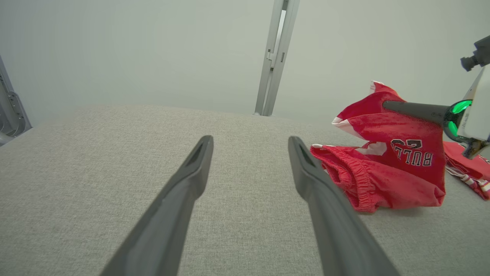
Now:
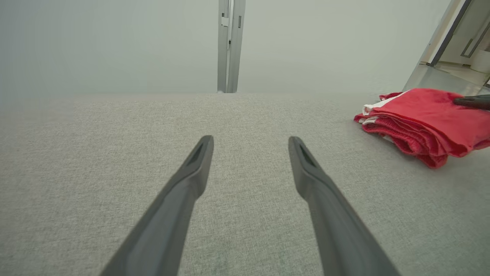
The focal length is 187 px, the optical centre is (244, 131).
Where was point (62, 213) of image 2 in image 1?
[152, 183]
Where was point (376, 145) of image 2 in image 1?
hidden
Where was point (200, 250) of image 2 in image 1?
[242, 224]
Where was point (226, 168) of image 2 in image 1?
[263, 173]
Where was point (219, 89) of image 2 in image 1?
[256, 111]
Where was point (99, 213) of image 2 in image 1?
hidden
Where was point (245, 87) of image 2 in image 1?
[280, 112]
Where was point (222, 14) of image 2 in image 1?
[269, 50]
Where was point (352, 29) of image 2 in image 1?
[388, 70]
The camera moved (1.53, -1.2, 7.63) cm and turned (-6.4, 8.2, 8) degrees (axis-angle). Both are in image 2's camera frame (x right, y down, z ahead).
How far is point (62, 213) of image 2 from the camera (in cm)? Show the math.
Same point in image 1: (152, 183)
Lens distortion: too large to triangulate
Depth by eye ~ 15.9 cm
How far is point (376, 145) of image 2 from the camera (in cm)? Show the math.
Same point in image 1: hidden, so can't triangulate
Depth by eye ~ 29.7 cm
